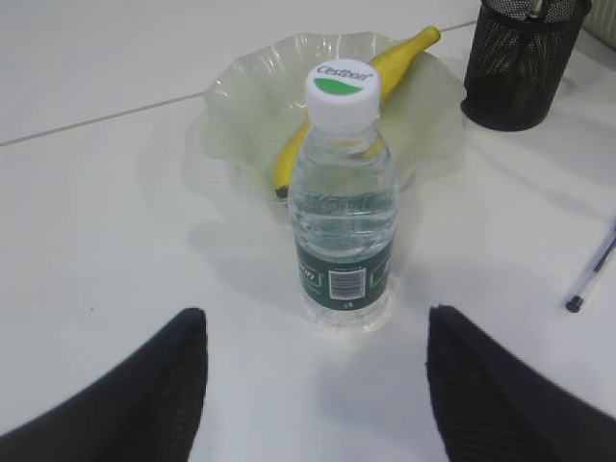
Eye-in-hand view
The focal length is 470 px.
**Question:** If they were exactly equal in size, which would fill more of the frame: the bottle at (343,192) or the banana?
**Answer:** the bottle

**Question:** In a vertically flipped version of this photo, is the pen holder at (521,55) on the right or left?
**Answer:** right

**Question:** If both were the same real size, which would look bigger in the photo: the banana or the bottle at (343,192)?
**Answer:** the bottle

